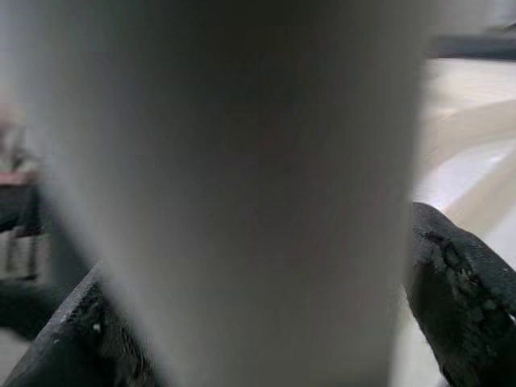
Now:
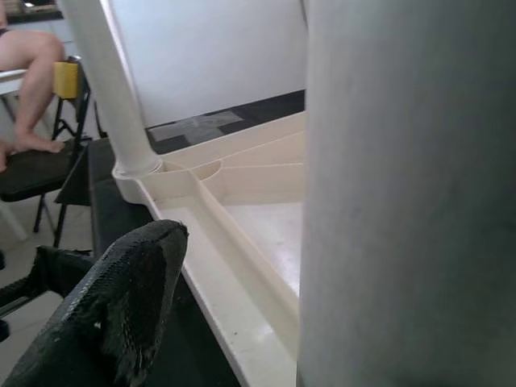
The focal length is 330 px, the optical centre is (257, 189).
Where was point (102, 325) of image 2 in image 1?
on the gripper
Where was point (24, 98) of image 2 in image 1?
out of view
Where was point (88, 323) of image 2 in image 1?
on the gripper
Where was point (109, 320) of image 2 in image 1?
on the gripper
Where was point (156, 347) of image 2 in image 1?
on the gripper
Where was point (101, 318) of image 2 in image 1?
on the gripper
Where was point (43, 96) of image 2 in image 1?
out of view
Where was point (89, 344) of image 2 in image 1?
on the gripper
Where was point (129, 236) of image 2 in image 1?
on the gripper
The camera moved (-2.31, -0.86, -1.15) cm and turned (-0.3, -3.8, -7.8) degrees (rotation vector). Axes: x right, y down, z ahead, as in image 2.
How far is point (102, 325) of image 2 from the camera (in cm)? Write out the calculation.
Same point in image 1: it moves with the camera, so can't triangulate
Depth by eye ≈ 6.3 cm
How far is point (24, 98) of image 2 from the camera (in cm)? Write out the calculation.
Same point in image 1: out of view, so can't triangulate
Depth by eye ≈ 111.8 cm
